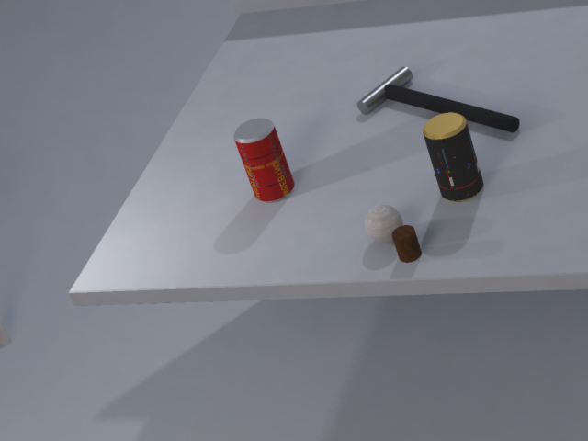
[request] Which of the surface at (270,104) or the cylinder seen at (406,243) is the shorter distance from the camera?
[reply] cylinder seen at (406,243)
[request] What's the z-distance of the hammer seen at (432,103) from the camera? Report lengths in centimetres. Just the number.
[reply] 287
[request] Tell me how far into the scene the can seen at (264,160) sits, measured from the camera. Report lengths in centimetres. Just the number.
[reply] 276
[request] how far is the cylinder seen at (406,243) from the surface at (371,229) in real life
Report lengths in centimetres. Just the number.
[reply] 7
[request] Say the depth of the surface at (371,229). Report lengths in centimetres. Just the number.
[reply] 260
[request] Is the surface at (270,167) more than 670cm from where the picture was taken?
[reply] no
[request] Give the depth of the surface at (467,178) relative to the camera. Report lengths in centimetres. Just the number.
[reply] 263
